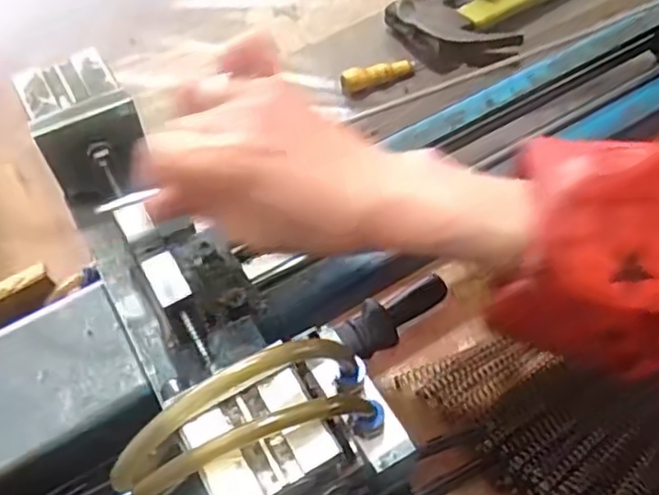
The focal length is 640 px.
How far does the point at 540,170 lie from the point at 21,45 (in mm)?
569

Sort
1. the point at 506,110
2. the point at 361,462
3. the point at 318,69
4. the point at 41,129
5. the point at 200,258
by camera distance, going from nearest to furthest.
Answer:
the point at 361,462, the point at 41,129, the point at 200,258, the point at 506,110, the point at 318,69

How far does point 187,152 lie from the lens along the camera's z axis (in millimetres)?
290

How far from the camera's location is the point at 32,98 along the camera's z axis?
35.3cm

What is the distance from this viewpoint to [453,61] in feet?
1.93

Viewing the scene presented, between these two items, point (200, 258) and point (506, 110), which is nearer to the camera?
point (200, 258)

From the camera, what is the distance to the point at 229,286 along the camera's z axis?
0.37m

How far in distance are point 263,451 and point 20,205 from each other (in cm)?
38.1

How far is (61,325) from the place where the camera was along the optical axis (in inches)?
14.11

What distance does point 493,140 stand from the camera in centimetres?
53.0

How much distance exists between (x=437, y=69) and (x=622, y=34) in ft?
0.54

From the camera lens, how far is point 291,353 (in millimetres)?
261

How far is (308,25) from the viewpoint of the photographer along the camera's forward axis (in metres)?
0.64

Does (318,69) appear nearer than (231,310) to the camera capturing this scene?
No

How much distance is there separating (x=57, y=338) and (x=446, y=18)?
44.7 centimetres

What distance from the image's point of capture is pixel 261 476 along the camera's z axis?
0.24 m

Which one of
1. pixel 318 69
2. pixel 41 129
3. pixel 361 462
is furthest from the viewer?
pixel 318 69

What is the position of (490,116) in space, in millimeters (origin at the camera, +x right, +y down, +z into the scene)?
(115, -93, 454)

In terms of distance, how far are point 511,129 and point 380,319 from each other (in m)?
0.28

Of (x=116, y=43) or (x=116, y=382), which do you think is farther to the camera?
(x=116, y=43)

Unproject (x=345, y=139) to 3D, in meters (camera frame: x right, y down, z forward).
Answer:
(0.008, -0.053, 0.313)

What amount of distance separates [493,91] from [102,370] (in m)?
0.32

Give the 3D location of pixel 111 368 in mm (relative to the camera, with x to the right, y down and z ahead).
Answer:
(-121, 67, 352)
